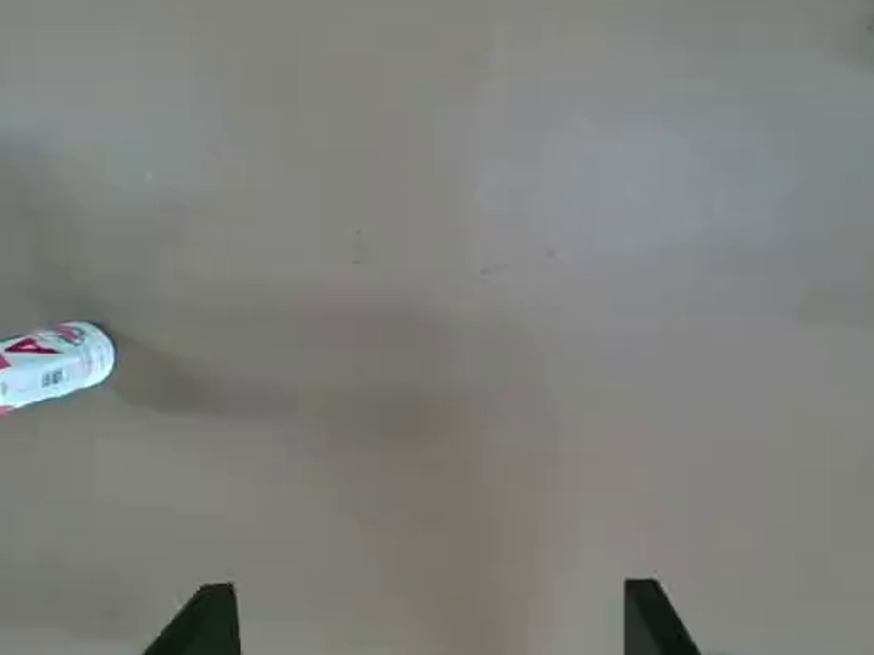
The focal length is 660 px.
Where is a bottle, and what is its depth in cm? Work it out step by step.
Position in the image: (22, 369)
Edges: (8, 338), (27, 405)
Span in pixels = √((27 - 8)² + (405 - 338)²) = 70 px
True span ≈ 5.9 cm
Depth = focal length · true span / span in pixels = 660 · 5.9 / 70 = 55.6 cm
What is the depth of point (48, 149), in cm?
63.3
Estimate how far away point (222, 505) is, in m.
0.690
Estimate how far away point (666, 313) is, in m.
0.629
